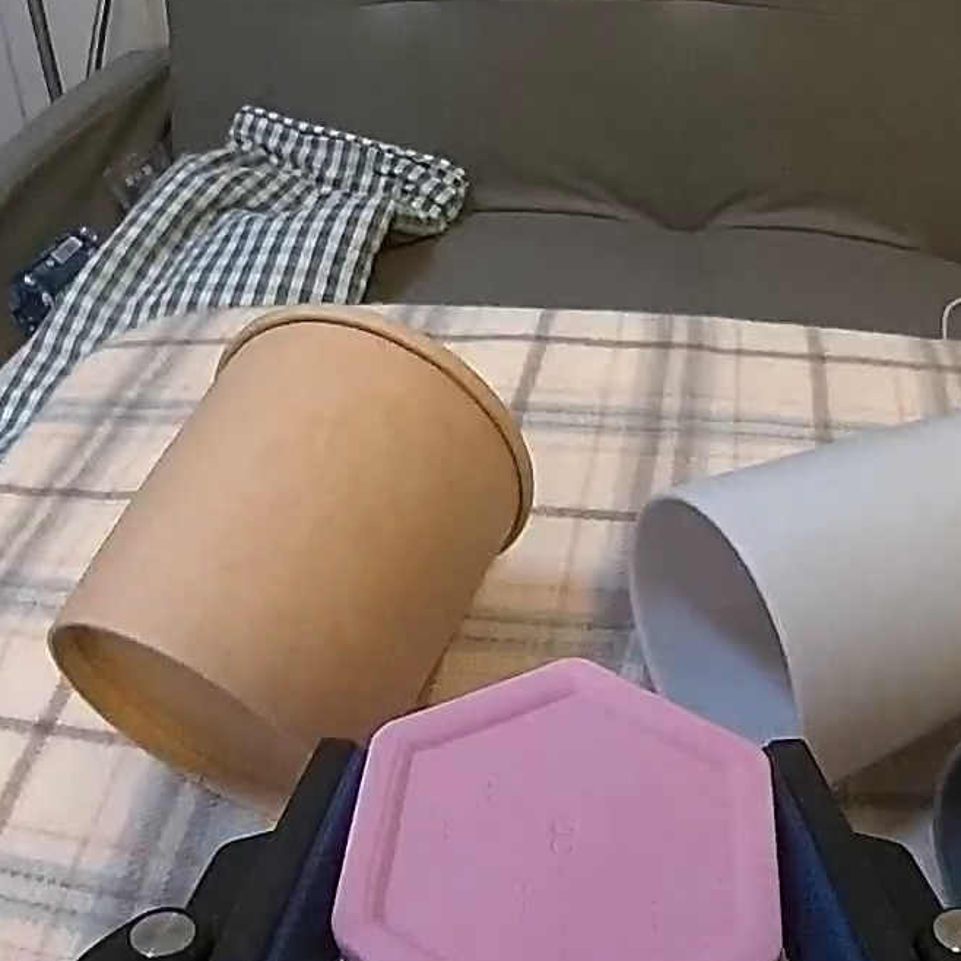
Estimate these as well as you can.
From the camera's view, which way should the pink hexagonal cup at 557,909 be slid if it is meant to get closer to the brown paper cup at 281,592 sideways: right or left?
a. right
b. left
b.
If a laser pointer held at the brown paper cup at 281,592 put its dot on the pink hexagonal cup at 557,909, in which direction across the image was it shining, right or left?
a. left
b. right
b.
